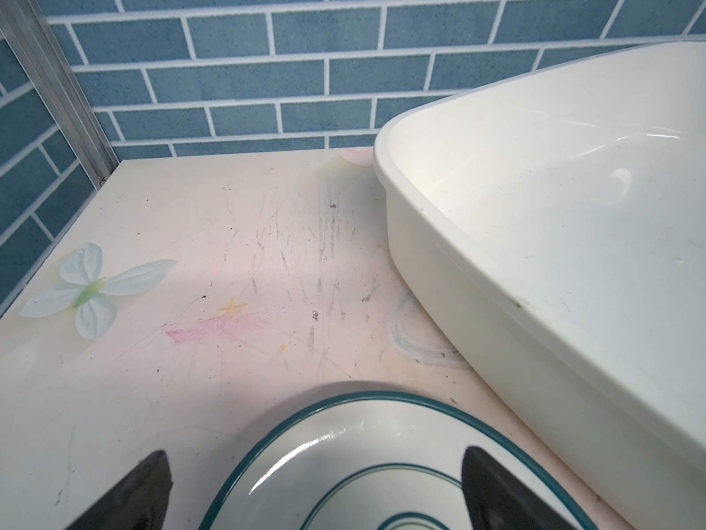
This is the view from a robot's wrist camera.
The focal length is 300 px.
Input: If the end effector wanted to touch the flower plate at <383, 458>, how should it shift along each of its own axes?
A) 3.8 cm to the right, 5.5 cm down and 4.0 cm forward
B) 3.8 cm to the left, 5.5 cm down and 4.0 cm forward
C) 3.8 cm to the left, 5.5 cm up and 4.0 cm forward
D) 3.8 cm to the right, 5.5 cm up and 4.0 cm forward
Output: A) 3.8 cm to the right, 5.5 cm down and 4.0 cm forward
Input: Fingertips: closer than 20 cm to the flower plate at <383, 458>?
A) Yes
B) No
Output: A) Yes
